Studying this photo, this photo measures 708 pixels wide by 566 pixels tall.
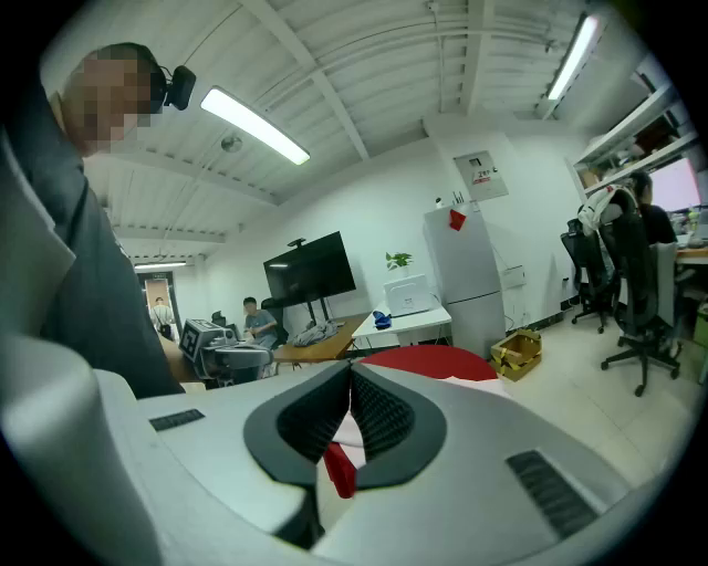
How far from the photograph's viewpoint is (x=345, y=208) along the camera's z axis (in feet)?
7.026

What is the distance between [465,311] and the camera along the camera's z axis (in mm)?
1283

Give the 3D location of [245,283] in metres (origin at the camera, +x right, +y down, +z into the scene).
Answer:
(-2.171, 0.042, 3.015)

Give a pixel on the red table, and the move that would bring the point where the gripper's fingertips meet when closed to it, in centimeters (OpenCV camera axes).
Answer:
[437, 359], offset (32.5, 24.4, 45.3)

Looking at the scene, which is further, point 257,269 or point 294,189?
point 257,269

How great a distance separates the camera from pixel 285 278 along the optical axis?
2079mm

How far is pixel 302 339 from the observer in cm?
109.7

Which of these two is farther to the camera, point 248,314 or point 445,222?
point 248,314

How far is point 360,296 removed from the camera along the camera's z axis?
2167 millimetres

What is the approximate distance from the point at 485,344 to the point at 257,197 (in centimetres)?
336.6

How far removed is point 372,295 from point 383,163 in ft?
5.746

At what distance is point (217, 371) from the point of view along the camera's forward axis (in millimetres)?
238

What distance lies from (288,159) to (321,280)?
5.447 ft

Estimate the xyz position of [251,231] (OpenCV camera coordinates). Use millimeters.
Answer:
(-1950, -959, 2854)

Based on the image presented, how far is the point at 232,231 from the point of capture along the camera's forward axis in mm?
3093

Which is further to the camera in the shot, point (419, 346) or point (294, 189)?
point (294, 189)

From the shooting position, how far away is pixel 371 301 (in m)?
2.118

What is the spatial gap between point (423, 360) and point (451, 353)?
0.386 ft
